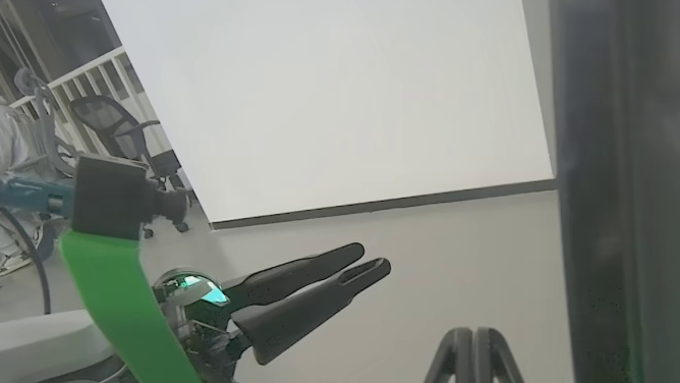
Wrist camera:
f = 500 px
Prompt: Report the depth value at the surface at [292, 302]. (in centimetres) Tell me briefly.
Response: The surface at [292, 302] sits 29.3 centimetres from the camera.

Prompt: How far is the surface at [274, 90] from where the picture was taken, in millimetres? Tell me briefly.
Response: From the viewpoint of this photo, the surface at [274, 90] is 2149 millimetres away.

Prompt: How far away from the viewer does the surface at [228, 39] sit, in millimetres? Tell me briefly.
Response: Looking through the camera, the surface at [228, 39] is about 2181 millimetres away.

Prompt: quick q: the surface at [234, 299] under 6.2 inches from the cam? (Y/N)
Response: N

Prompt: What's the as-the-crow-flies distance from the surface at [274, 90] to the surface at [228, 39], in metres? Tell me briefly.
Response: The surface at [228, 39] lies at a distance from the surface at [274, 90] of about 0.260 metres.

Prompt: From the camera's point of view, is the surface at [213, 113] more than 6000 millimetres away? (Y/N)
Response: N

